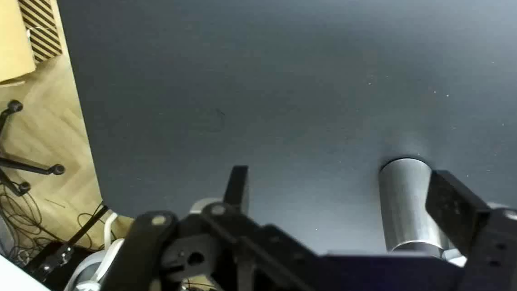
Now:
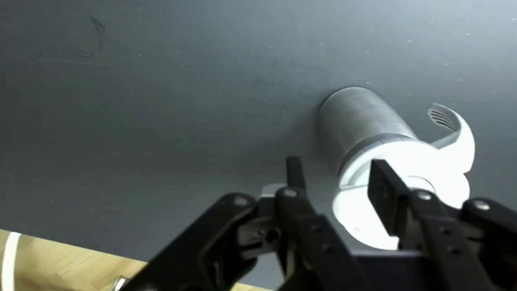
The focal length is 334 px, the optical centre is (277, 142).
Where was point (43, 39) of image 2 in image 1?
[189, 121]
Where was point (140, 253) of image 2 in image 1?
hidden
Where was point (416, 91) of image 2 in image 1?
[459, 160]
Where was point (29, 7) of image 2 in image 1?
[179, 102]
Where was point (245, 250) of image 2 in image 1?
on the gripper
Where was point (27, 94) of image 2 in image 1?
[179, 152]
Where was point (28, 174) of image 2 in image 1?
[181, 197]
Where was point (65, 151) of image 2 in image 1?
[204, 185]
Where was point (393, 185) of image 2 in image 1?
on the gripper
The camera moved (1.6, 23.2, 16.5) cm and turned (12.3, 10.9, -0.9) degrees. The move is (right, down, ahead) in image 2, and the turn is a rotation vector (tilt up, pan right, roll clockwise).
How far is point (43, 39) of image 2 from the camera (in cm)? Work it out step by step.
Same point in image 1: (189, 121)
Lens distortion: small
With the camera's turn undone = (189, 121) rotated by (-12.3, -10.9, 0.9) degrees = (115, 192)
Disparity in y = 192 - 39 = 153 px
Pixels from centre = 192 - 142 = 50 px
Depth = (focal length * move down - pixels from centre * move ahead) / disparity = (334 * 23.2 - 50 * 16.5) / 153 = (7748.8 - 825) / 153 = 6923.8 / 153 = 45.3 cm
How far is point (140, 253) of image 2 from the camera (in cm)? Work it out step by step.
Same point in image 1: hidden, so can't triangulate
Estimated depth ~ 55.3 cm
